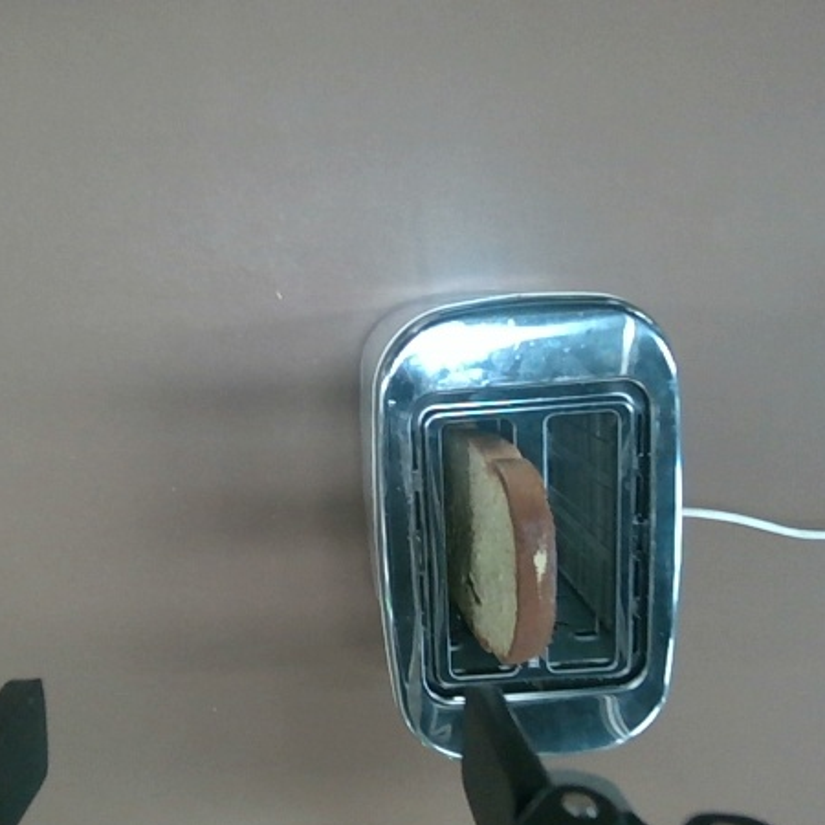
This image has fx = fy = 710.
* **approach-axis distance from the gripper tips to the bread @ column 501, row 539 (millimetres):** 166
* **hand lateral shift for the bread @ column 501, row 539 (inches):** right by 4
